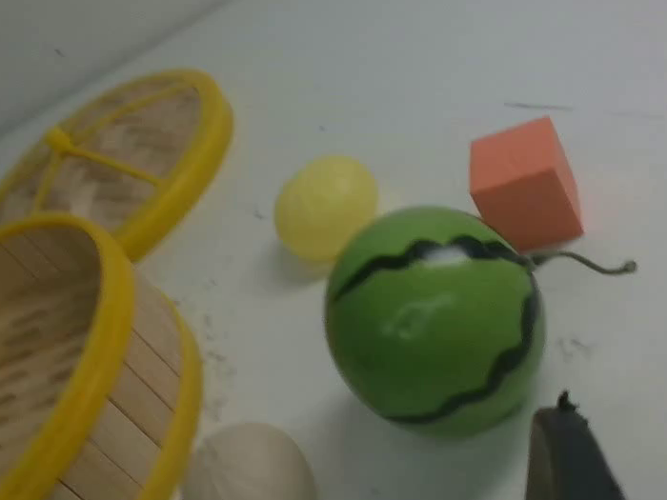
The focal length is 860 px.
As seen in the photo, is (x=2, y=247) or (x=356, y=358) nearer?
(x=356, y=358)

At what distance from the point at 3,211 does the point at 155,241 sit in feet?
0.507

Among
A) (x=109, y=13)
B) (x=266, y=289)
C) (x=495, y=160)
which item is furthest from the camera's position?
(x=109, y=13)

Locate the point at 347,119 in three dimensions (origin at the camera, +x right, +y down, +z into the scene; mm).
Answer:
(8, -78, 518)

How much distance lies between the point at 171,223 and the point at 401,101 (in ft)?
0.517

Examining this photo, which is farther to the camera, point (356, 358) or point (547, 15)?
point (547, 15)

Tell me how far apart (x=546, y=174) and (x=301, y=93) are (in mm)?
262

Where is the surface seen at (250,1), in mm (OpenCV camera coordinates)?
(-72, -216, 752)

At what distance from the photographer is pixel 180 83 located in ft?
2.043

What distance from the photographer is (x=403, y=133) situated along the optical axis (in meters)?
0.477

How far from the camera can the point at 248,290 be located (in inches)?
17.79

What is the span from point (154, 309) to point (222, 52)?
13.57 inches

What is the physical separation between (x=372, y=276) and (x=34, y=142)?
21.82 inches

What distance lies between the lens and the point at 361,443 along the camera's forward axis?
1.118 ft

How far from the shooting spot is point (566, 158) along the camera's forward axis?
0.370 meters

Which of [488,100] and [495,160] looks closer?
[495,160]

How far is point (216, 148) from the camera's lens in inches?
21.82

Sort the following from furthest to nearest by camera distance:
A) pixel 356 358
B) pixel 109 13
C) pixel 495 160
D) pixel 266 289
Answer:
pixel 109 13 → pixel 266 289 → pixel 495 160 → pixel 356 358

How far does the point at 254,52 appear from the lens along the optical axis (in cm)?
66.3

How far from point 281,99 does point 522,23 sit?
169 millimetres

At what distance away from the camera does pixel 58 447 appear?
1.087ft

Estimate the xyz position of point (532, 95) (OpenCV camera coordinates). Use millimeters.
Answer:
(100, -78, 438)

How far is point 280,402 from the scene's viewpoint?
1.255 feet
